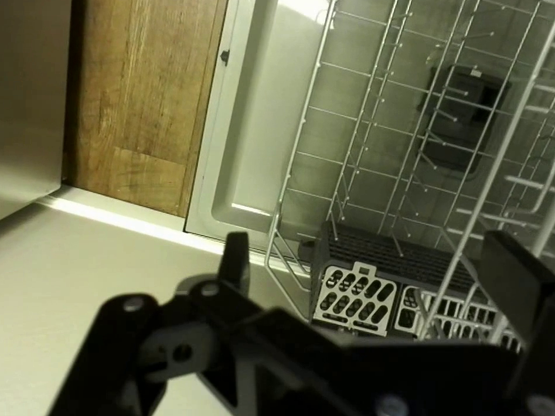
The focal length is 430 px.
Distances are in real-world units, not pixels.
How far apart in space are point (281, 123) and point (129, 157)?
432 millimetres

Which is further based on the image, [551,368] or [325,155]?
[325,155]

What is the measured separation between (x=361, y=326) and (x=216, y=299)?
1.443 ft

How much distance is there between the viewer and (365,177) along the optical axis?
0.689 metres

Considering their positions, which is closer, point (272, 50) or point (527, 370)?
point (527, 370)

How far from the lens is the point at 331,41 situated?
639mm

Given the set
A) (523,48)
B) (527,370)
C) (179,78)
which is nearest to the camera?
(527,370)

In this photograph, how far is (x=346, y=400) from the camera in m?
0.070

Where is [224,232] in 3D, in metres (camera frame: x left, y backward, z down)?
(0.090, -0.740, 0.043)

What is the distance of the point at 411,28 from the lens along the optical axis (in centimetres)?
61.5

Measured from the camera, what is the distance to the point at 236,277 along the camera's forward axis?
125 millimetres

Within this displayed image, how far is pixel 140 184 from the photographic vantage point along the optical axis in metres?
0.980

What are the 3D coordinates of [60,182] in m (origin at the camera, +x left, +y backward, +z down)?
(0.452, -0.905, -0.053)

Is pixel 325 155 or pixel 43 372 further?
pixel 325 155

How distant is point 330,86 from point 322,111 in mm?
40

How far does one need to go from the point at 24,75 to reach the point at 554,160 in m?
0.851

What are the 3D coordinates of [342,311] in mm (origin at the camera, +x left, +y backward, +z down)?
(-79, -517, 125)

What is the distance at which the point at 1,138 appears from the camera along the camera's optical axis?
27.84 inches

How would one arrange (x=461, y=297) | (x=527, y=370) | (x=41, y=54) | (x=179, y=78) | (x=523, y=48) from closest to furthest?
(x=527, y=370), (x=461, y=297), (x=523, y=48), (x=41, y=54), (x=179, y=78)

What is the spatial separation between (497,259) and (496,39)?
57.3 cm

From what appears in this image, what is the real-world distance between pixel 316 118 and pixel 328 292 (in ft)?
0.954

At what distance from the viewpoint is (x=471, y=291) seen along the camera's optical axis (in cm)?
49.4

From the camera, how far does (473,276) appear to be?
559 millimetres
